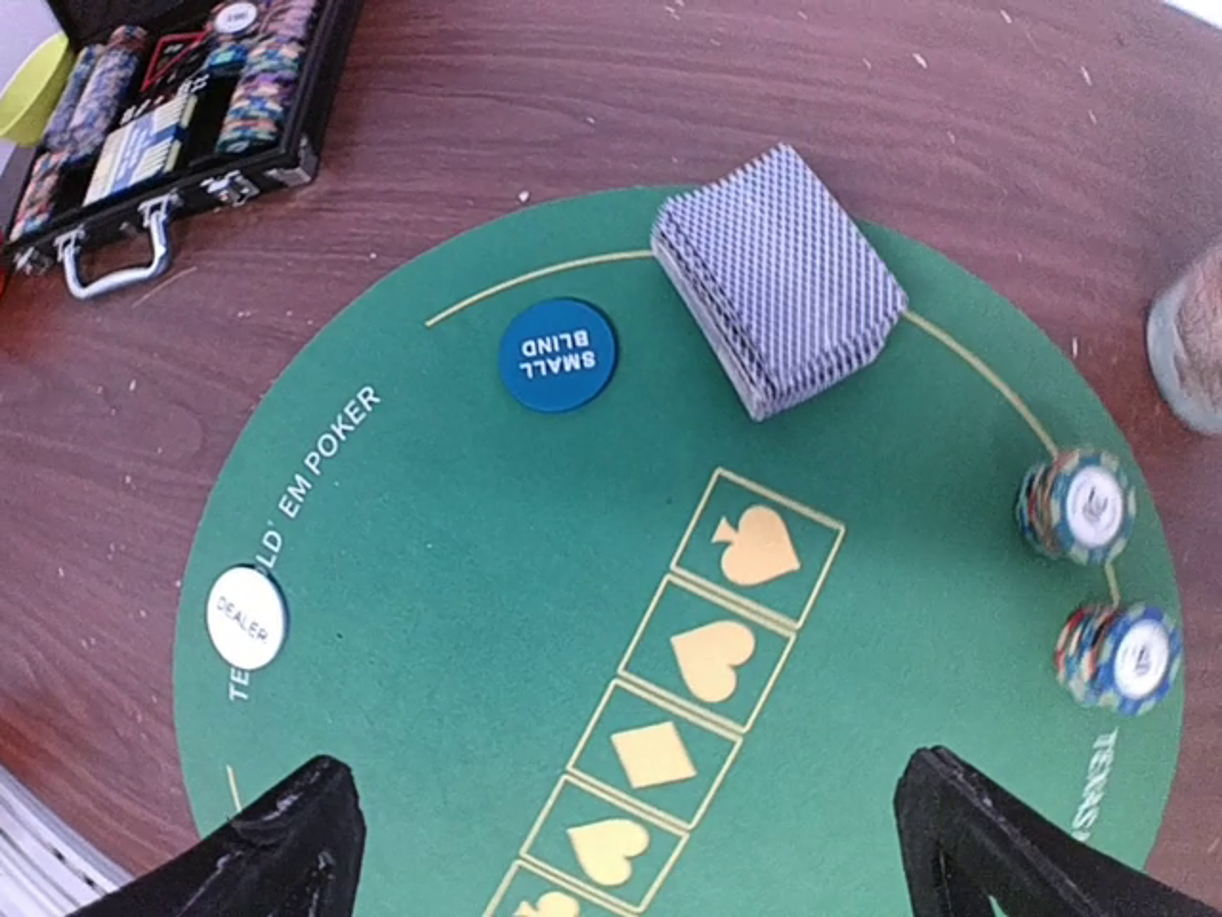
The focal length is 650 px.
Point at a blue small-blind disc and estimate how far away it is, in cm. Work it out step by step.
Position in the image: (558, 356)
Edge pixels: (499, 356), (617, 356)
Span in the image = 617 - 499 = 118 px
Real span ≈ 5.0 cm
Depth = focal length × real span / span in the image = 650 × 5.0 / 118 = 27.5 cm
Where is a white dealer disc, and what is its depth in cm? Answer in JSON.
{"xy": [247, 616], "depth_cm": 26.1}
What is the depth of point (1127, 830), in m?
0.194
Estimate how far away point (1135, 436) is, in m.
0.229
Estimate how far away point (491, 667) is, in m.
0.245
